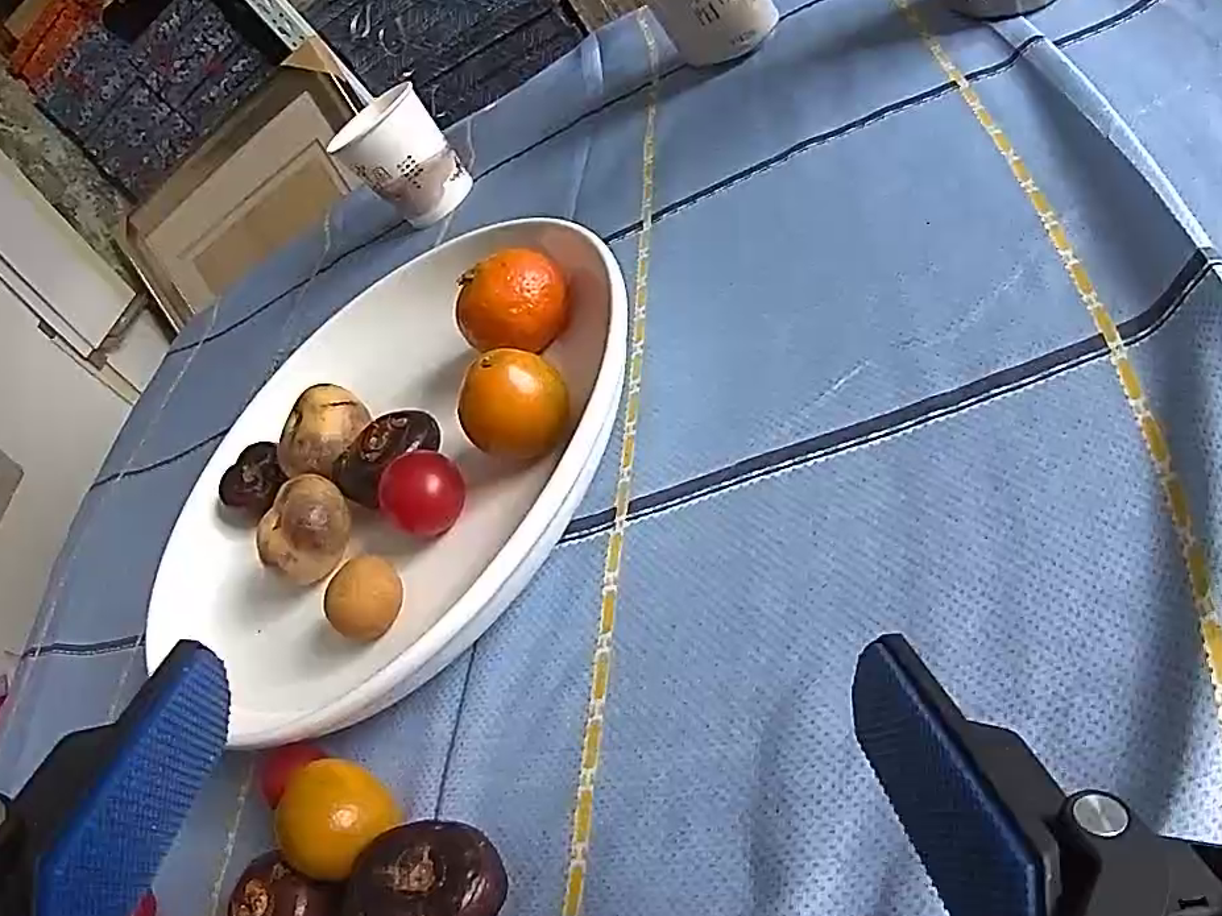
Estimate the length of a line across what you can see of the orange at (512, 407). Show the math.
Physical span ~ 3.5 cm
Edges: (501, 455), (527, 352)
Span in the image = sqrt((527 - 501)**2 + (455 - 352)**2) = 106 px
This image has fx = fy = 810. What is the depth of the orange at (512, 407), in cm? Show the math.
Distance = focal length * physical span / span in the image = 810 * 3.5 / 106 = 26.7 cm
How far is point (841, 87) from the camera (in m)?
0.34
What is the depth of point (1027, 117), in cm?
24.9
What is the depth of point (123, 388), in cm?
153.6
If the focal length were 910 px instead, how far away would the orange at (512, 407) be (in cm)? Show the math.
Distance = focal length * physical span / span in the image = 910 * 3.5 / 106 = 30.0 cm
